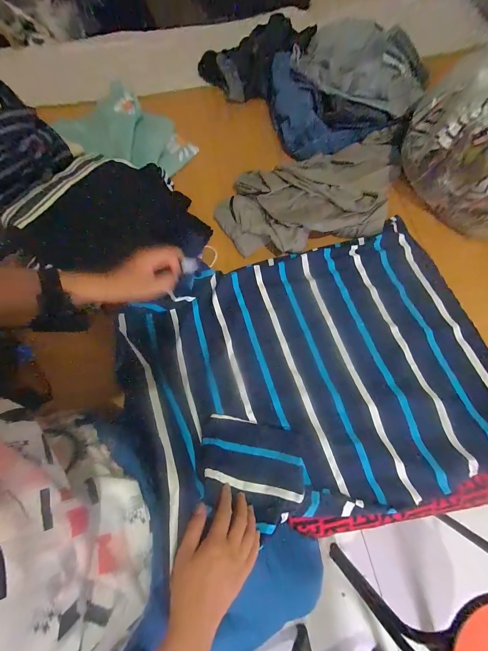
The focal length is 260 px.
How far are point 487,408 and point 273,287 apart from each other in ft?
1.438

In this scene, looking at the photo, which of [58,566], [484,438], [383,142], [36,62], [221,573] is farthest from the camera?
[36,62]

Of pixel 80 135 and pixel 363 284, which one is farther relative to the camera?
pixel 80 135

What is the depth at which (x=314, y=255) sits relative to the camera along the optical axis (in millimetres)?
549

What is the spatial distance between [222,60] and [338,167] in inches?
17.94

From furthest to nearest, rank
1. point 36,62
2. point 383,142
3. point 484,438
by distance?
point 36,62
point 383,142
point 484,438

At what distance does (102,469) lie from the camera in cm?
33.5

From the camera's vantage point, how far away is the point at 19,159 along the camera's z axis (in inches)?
18.05

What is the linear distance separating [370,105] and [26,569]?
3.064 ft

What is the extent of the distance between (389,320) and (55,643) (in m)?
0.583

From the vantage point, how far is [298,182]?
0.545m

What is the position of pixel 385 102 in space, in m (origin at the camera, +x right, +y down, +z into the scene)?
(0.332, -0.522, 0.606)

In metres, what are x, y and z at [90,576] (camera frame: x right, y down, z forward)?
(-0.156, 0.254, 0.262)

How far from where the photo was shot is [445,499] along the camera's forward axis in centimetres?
43.6

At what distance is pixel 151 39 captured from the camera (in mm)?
789

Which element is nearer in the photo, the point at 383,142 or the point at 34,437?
the point at 34,437

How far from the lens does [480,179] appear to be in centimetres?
48.3

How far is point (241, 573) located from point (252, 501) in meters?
0.091

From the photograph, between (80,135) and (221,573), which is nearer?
(221,573)

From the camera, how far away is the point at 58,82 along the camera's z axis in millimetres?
917

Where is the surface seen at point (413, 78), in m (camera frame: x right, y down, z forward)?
(0.403, -0.585, 0.614)

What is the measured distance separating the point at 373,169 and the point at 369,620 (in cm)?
130.0

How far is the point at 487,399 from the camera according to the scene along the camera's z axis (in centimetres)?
46.2
